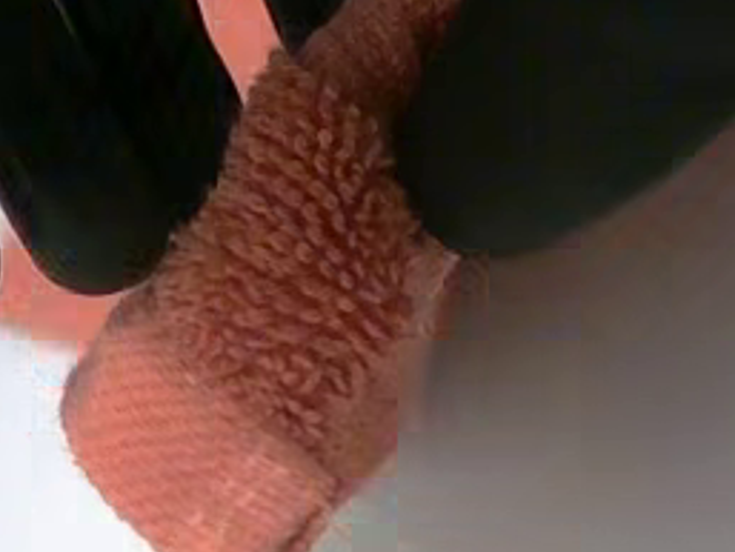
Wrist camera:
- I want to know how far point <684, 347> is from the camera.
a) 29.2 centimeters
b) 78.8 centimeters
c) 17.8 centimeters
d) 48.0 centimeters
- c
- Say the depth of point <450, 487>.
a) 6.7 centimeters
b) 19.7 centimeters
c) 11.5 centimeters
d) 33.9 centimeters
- b
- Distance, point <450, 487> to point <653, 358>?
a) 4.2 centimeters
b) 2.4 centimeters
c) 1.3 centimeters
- a
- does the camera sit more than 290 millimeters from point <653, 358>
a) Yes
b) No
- b
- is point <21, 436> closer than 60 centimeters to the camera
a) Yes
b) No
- a
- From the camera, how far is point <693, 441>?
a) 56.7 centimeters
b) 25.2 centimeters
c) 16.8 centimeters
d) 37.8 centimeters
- c
